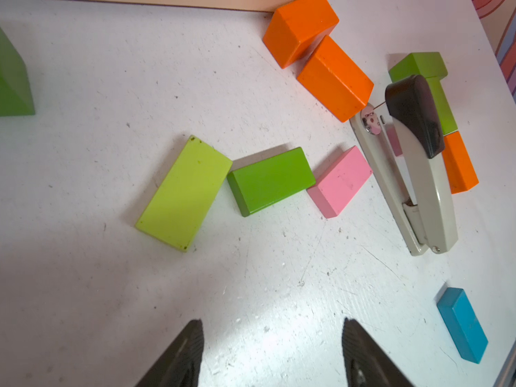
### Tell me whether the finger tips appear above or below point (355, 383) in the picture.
above

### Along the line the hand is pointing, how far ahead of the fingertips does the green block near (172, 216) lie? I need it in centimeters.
5

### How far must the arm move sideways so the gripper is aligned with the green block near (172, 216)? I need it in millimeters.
left: 54

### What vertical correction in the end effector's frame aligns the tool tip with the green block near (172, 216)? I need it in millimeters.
up: 24

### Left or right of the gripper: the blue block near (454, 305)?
right

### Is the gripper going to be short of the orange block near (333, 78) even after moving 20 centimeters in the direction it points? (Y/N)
N

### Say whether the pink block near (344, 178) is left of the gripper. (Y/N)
N

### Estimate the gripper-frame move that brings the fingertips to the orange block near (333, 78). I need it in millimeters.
right: 51, up: 88, forward: 150

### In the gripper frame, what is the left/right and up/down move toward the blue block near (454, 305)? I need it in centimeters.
right: 17, down: 9

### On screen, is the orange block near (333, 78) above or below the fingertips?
above

